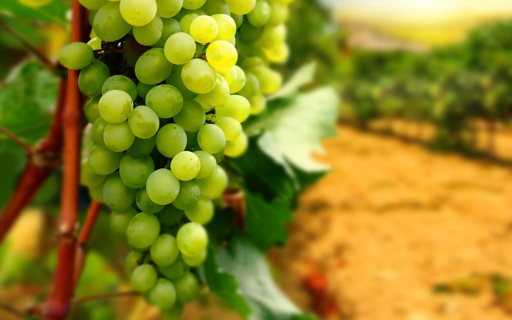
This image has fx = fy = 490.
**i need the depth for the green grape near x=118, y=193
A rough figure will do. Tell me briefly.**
Depth: 0.22 meters.

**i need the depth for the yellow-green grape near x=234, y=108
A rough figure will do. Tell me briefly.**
Depth: 0.24 meters.

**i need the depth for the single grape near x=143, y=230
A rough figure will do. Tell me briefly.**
Depth: 0.23 meters.

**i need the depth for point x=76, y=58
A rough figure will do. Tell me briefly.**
Depth: 0.21 meters.

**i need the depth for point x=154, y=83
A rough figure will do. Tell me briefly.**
Depth: 0.21 meters.

